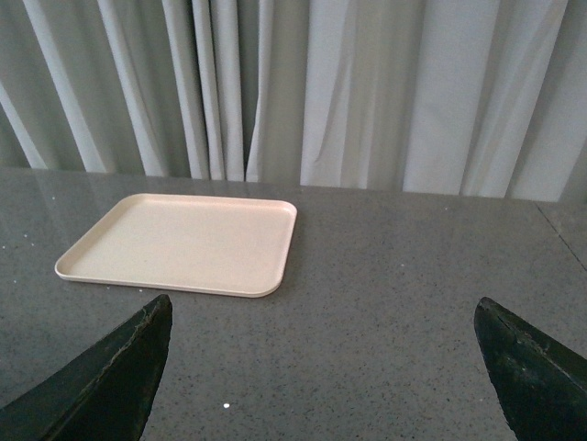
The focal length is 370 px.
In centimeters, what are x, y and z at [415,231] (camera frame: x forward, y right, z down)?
(57.1, 19.1, 1.1)

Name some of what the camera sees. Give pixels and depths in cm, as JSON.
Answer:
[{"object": "plate", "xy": [184, 243], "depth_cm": 54.6}]

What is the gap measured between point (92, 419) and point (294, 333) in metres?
0.35

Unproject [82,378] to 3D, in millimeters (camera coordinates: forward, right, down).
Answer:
(67, -39, 28)

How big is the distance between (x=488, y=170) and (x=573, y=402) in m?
0.63

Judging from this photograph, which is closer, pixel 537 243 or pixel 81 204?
pixel 537 243

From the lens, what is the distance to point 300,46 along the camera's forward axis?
57.9cm

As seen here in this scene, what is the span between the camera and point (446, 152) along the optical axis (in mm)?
613

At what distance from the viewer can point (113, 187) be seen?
713 millimetres

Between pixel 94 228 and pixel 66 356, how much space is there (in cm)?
23.7

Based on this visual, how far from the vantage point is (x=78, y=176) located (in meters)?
0.76

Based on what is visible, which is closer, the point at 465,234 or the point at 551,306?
the point at 551,306

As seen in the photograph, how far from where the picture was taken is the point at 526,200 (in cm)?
65.4

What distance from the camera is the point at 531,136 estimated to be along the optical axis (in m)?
0.59

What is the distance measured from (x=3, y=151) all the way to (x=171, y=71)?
0.46 metres

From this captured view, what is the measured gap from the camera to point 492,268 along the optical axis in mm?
493

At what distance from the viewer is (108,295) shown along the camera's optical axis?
1.491 ft

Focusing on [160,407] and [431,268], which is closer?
[160,407]
